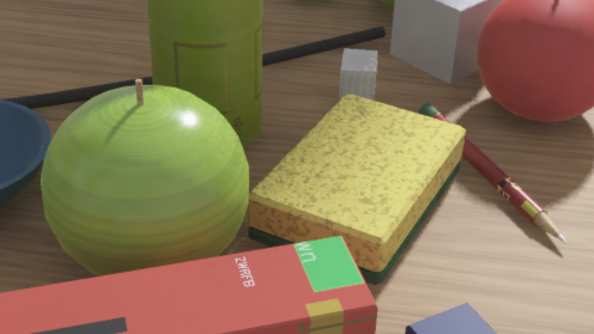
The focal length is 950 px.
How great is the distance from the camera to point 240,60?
1.422 feet

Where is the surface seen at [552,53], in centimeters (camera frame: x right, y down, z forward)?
(12.2, -5.4, 45.3)

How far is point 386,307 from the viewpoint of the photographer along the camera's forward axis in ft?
1.250

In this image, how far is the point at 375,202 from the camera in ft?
1.299

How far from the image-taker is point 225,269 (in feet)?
1.087

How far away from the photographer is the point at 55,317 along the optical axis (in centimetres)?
31.1

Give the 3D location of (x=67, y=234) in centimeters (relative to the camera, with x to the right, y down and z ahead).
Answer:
(-8.5, 2.5, 35.5)

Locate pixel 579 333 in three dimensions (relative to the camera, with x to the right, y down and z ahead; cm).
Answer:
(11.0, 6.5, 37.1)

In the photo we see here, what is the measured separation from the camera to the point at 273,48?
1.818ft

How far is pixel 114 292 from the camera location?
0.321 m

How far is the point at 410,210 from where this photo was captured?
1.304 ft

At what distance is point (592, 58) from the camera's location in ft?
1.493
